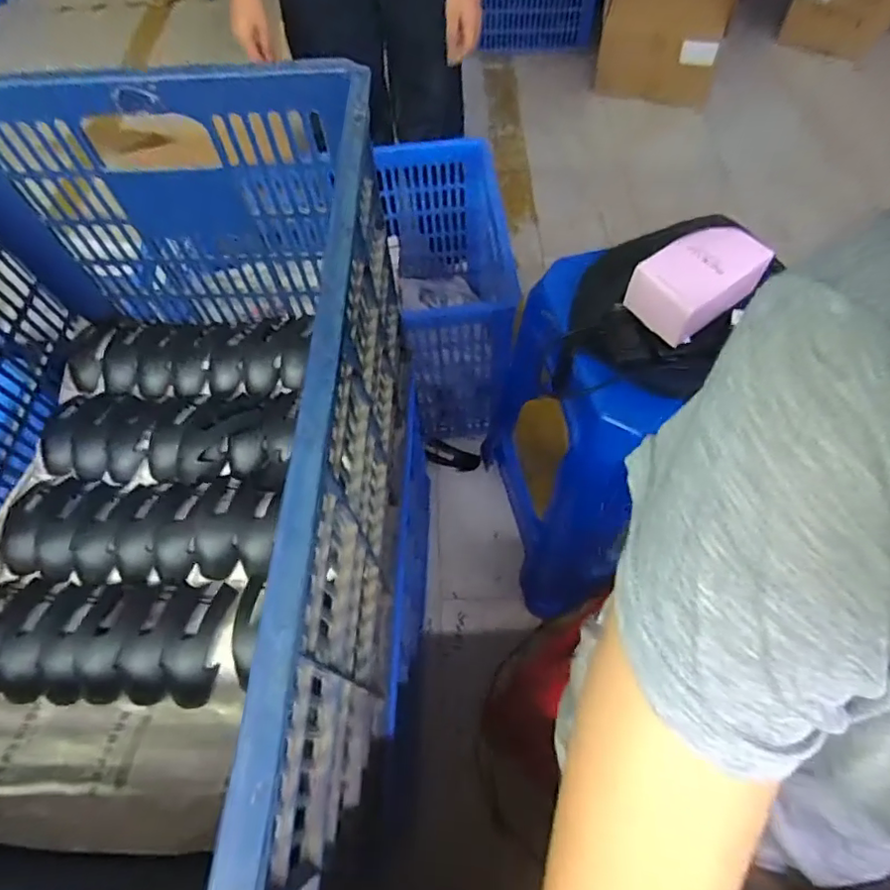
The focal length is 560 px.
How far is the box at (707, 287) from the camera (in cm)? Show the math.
Endpoints: (639, 321), (752, 236)
Real size ≈ 15.9 cm
Size in the image = √((752 − 639)² + (321 − 236)²) = 141 px
Depth = focal length × real size ÷ size in the image = 560 × 15.9 ÷ 141 = 63.1 cm
